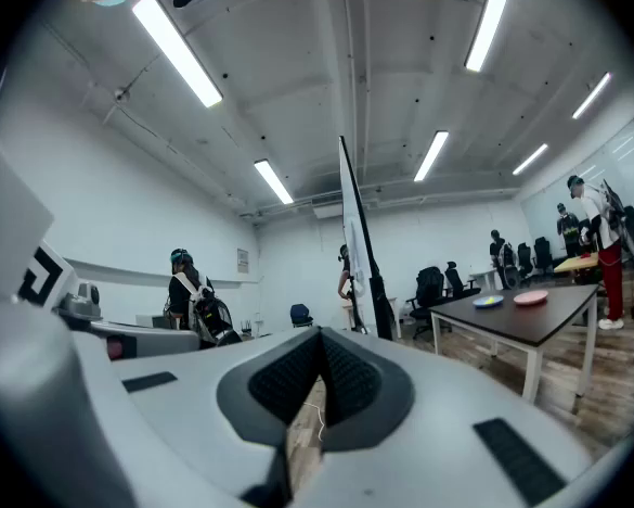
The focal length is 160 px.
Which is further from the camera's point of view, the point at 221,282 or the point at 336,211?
the point at 336,211

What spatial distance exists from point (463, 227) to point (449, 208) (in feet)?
1.862

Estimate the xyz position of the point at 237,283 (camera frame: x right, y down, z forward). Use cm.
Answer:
(-171.4, 65.5, 335.2)

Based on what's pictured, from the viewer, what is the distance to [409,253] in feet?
10.753

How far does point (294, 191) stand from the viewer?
352.5cm

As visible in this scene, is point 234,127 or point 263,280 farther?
point 263,280

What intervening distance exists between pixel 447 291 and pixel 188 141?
17.027ft

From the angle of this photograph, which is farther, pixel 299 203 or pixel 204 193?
pixel 299 203

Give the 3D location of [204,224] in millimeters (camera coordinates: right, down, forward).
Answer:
(-2059, -523, 2634)

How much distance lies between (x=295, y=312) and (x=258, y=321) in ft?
3.522

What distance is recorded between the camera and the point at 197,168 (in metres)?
2.061

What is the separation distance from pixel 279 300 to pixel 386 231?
2996 mm

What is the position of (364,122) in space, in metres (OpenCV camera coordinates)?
(0.684, -1.915, 1.913)

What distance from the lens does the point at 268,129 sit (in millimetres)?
1964

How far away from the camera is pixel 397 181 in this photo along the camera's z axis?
9.358 ft

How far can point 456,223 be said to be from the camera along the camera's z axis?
3132 mm

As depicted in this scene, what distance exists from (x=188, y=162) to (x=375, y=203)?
3.566m

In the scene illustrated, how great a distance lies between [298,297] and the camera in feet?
12.563

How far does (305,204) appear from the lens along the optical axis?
3.611 metres

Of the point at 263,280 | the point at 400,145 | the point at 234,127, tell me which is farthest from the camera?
the point at 263,280

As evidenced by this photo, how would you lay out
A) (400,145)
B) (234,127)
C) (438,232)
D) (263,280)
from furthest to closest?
(263,280), (438,232), (400,145), (234,127)

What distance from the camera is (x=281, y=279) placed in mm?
3979

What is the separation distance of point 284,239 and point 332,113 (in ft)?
9.780
